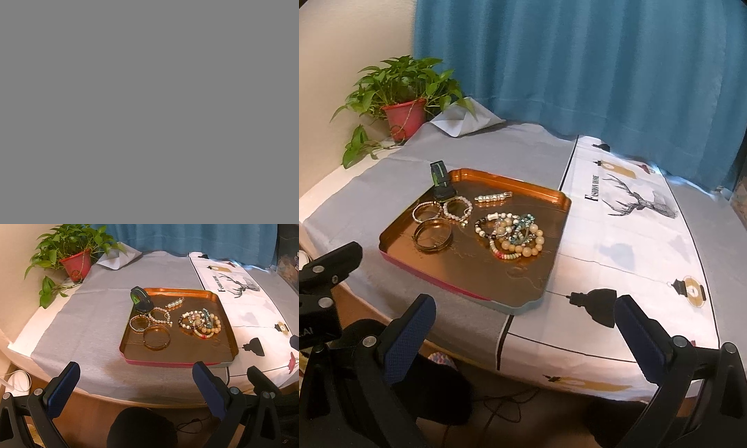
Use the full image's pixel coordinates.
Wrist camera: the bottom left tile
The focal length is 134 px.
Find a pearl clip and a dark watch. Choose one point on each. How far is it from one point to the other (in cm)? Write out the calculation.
Pearl clip: pixel (175, 303), depth: about 36.6 cm
Dark watch: pixel (141, 301), depth: about 33.4 cm
Gap across the image: about 9.7 cm
Depth gap = 36.6 - 33.4 = 3.2 cm
Total distance = sqrt(gap across the image^2 + depth gap^2) = sqrt(9.7^2 + 3.2^2) = 10.2 cm
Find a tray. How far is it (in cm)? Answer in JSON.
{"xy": [181, 356], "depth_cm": 25.5}
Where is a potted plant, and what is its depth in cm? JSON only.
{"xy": [76, 263], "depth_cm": 49.7}
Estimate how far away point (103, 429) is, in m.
0.56
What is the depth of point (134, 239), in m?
0.61
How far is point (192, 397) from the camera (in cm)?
21.9
